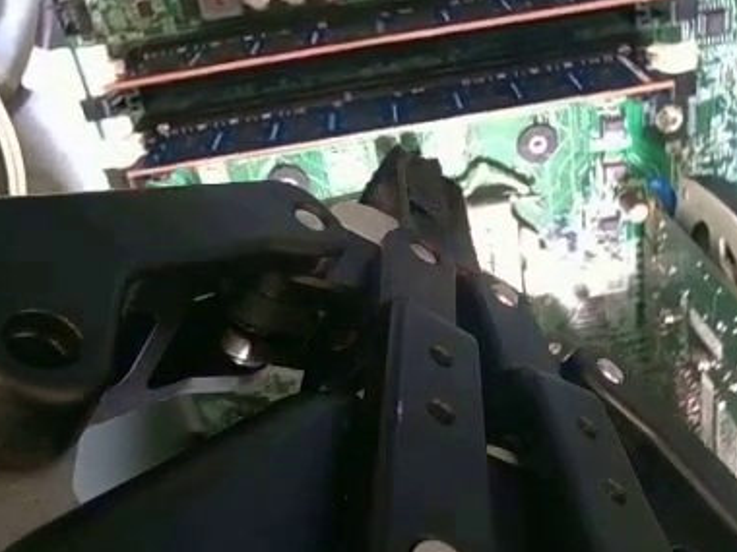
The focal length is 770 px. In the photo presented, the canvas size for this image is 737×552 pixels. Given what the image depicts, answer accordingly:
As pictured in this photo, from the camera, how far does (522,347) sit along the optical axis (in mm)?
113

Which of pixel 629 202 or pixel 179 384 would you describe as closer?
pixel 179 384

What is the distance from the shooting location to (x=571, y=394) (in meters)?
0.10

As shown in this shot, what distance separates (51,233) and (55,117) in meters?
0.16

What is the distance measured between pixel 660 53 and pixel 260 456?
0.16m

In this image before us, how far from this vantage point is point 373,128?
189 millimetres

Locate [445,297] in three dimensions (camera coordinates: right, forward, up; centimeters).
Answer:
(1.1, 11.2, -0.3)

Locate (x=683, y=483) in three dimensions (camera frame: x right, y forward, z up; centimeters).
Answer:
(4.1, 10.0, -2.7)

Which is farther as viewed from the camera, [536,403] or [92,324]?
[536,403]

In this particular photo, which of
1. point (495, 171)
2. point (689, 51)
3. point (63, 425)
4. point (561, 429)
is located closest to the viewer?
point (63, 425)

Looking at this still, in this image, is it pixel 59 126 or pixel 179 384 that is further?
pixel 59 126

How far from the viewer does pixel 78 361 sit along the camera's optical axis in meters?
0.07

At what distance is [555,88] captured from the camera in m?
0.19

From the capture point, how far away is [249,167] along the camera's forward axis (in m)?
0.23

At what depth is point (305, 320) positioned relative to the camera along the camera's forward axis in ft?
0.36

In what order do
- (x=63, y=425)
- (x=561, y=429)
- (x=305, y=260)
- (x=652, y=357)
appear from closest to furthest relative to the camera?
(x=63, y=425) < (x=561, y=429) < (x=305, y=260) < (x=652, y=357)

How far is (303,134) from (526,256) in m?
0.09

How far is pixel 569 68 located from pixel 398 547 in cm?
15.8

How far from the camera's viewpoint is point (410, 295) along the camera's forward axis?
0.11 meters

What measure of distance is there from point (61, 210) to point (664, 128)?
0.18m

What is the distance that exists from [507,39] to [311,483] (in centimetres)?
15.5

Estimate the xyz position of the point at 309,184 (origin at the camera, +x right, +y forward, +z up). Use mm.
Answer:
(-17, 229, 27)

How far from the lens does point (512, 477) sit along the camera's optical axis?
89mm
